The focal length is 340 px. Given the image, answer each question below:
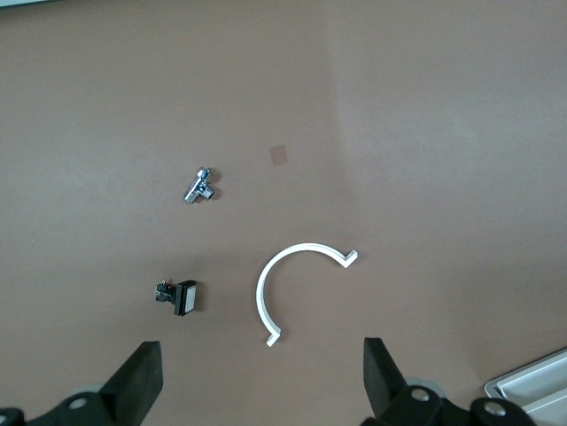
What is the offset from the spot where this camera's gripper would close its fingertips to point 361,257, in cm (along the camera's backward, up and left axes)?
(-37.0, -0.1, -12.8)

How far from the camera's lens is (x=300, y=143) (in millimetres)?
531

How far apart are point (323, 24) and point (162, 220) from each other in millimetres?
396

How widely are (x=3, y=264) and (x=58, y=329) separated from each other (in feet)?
0.484

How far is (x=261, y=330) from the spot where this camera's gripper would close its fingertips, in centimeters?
41.0

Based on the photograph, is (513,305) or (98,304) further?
(98,304)

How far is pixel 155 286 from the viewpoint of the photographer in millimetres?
566

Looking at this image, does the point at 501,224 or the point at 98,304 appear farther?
the point at 98,304

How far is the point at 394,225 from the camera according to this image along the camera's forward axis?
0.527 metres

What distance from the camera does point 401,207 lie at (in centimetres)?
52.4

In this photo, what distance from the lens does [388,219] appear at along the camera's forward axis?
527 millimetres

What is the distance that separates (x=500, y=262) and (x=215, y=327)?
1.497 ft

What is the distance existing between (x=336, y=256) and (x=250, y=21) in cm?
38.3

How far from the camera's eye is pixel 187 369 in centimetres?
57.0

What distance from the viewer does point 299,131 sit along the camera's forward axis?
53.1 cm

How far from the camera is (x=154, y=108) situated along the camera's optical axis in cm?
54.8

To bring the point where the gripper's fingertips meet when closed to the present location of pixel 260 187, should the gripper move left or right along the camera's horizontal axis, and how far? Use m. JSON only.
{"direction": "left", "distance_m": 0.031}

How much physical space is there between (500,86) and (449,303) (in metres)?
0.332

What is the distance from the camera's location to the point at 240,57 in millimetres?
531

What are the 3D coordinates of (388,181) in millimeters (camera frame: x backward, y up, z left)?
(-524, 54, -156)

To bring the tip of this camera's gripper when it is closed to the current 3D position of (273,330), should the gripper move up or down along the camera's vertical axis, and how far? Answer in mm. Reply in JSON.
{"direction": "down", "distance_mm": 112}

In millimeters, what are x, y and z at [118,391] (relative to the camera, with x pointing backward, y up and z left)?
(-114, -58, 56)

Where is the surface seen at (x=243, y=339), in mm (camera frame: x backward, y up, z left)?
(-559, -200, 70)

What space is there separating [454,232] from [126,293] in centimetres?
53.5
